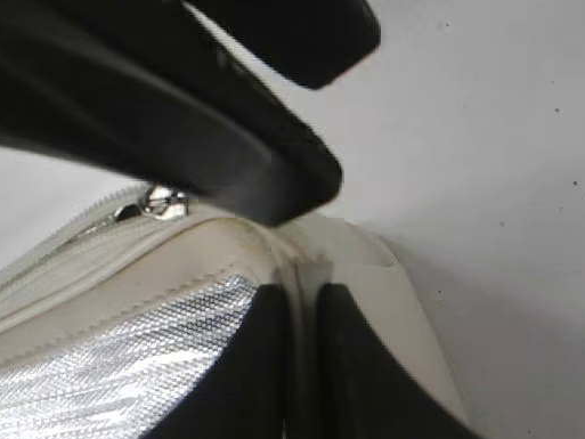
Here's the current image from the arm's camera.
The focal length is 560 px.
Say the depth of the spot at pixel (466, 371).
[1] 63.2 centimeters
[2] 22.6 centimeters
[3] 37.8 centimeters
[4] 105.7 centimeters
[2]
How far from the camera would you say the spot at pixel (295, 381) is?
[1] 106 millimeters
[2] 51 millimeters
[1]
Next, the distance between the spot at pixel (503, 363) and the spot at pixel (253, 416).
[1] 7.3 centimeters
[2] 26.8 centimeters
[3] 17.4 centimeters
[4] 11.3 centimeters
[3]
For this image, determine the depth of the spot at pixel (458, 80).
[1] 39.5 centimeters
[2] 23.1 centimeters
[2]
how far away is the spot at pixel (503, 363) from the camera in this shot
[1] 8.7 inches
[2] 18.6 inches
[1]
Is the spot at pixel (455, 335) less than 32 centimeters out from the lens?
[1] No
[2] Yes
[2]
